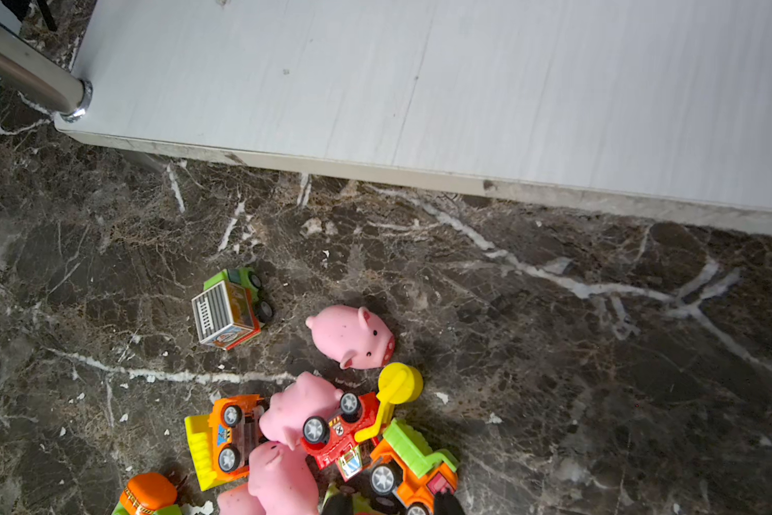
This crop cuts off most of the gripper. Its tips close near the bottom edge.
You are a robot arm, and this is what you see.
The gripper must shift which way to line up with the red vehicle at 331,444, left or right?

left

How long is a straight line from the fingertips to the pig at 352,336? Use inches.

4.0

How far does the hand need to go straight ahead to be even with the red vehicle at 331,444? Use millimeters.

69

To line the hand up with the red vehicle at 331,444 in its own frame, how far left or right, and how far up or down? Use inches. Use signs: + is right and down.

[-1.2, 2.1]

